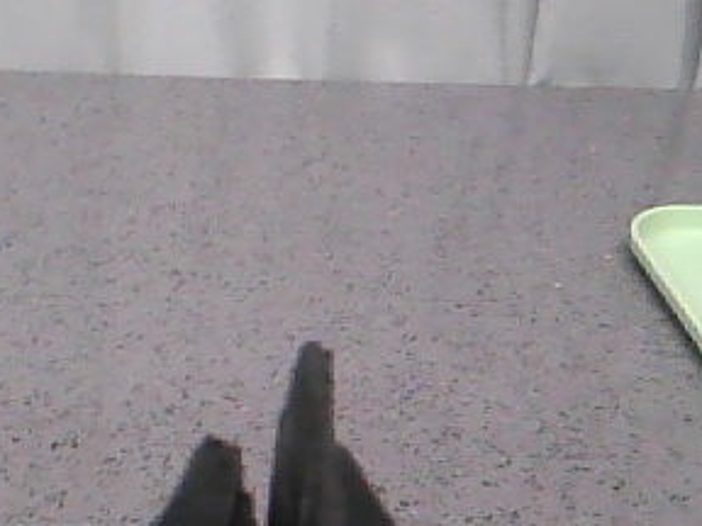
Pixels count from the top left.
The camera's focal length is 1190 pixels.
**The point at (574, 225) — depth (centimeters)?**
~59.1 cm

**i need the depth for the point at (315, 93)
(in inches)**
~28.6 in

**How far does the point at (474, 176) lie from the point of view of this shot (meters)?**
~0.635 m

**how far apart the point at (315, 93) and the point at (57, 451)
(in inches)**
~14.6 in

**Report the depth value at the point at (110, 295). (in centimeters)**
~50.0 cm

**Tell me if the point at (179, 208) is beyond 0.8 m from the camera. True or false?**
false

